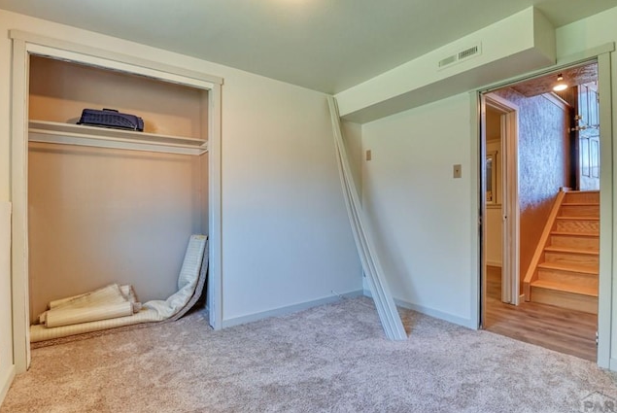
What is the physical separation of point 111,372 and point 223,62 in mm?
2554

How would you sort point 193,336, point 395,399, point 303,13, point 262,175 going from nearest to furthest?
point 395,399 < point 303,13 < point 193,336 < point 262,175

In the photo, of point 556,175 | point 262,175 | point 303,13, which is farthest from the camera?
point 556,175

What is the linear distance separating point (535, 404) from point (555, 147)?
4.30m

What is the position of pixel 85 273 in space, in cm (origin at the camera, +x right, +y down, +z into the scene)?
(-211, 63, 317)

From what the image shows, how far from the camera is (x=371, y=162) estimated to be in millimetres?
3969

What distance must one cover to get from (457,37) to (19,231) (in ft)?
11.0

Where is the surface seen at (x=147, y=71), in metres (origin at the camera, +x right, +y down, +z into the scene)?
(-1.29, -1.08, 2.69)

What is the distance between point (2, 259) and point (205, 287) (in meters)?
1.78

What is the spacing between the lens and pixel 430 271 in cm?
337

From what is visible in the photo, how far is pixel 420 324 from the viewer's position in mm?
3090

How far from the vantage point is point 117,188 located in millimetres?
3310

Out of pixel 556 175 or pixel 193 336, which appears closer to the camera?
pixel 193 336

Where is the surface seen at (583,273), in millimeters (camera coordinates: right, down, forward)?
(3073, 750, 3749)

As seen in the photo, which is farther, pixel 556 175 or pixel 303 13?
pixel 556 175

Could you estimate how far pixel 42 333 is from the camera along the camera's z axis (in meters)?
2.62

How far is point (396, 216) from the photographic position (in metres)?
3.69

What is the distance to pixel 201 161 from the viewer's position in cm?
370

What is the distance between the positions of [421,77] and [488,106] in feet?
4.03

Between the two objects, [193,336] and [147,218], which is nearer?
[193,336]

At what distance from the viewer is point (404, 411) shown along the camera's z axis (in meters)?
1.77

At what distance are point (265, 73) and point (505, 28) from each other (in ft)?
6.50

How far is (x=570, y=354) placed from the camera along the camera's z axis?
2.45 m
